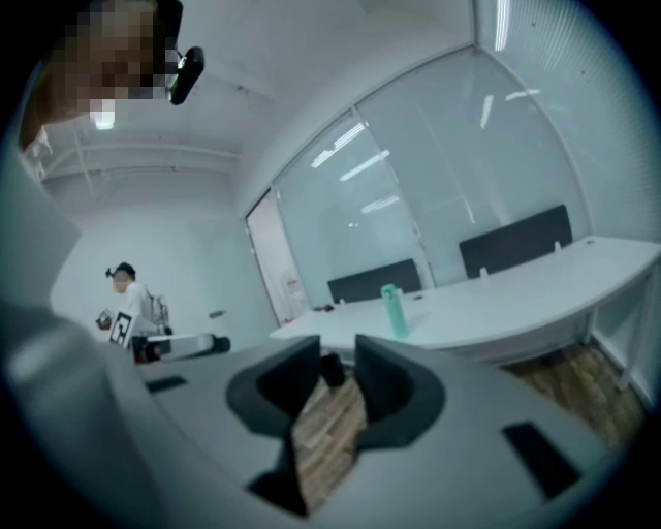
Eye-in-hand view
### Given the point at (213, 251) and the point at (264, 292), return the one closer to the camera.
the point at (213, 251)

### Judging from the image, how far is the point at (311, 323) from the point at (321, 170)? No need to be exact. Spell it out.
one hundred thirty-seven centimetres

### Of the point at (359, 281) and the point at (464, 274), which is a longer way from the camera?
the point at (359, 281)

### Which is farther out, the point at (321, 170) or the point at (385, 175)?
the point at (321, 170)

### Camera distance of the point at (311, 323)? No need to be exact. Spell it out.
one hundred seventeen centimetres

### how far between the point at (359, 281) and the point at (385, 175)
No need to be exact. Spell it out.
eighty-five centimetres

